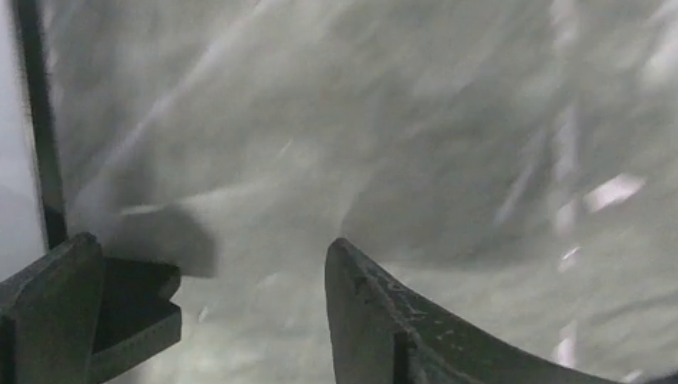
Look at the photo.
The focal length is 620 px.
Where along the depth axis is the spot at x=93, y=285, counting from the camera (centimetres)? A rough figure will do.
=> around 13 cm
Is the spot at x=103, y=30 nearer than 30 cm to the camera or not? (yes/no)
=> yes
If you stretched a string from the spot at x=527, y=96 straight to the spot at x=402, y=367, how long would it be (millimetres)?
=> around 68 mm
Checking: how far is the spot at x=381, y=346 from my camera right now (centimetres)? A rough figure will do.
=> around 9 cm
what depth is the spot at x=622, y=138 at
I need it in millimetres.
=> around 131 mm
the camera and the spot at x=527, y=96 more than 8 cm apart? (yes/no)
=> yes
